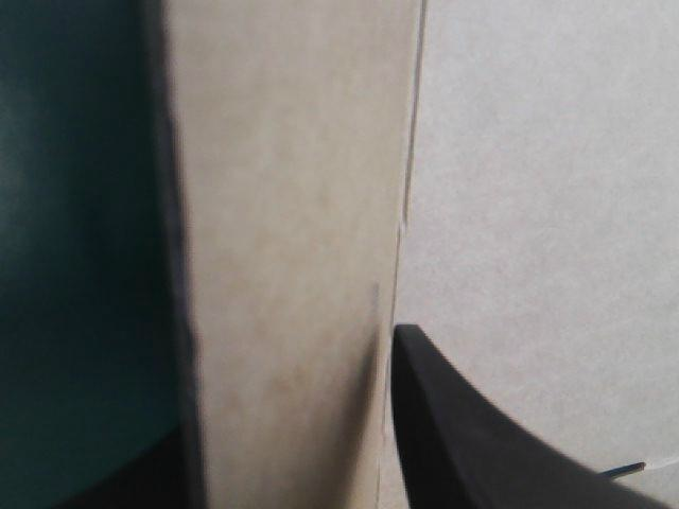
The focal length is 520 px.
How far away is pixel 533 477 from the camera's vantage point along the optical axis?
0.063 meters

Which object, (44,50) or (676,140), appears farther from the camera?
(676,140)

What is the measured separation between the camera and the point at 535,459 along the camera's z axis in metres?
0.068

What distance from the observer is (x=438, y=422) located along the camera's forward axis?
0.257 ft

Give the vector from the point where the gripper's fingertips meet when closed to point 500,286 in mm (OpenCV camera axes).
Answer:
(47, -14, 36)

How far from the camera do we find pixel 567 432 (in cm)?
18.9

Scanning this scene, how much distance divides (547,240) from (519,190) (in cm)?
2.1

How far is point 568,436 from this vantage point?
0.190 meters

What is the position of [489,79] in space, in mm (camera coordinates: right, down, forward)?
(38, -37, 132)

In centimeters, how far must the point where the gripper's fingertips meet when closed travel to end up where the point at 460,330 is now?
5.1

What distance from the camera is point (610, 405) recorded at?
19.2cm

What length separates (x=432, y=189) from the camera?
0.137 meters

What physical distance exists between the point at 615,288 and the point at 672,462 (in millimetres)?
102

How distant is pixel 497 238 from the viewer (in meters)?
0.149

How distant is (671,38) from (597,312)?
0.085 m

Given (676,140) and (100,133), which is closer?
(100,133)

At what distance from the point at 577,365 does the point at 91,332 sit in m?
0.151

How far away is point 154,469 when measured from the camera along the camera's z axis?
67mm

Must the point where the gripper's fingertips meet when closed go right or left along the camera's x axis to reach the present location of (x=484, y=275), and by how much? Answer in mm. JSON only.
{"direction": "right", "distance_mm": 42}

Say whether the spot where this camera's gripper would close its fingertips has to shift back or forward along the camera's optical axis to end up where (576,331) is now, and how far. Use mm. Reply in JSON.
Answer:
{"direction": "forward", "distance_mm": 53}

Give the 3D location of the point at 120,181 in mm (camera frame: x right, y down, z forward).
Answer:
(-46, -10, 114)

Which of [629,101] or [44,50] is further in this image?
[629,101]

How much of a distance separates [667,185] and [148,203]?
0.152 m

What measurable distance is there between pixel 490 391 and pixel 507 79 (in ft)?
0.322

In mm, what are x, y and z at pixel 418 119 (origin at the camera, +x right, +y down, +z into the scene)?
(20, -27, 129)
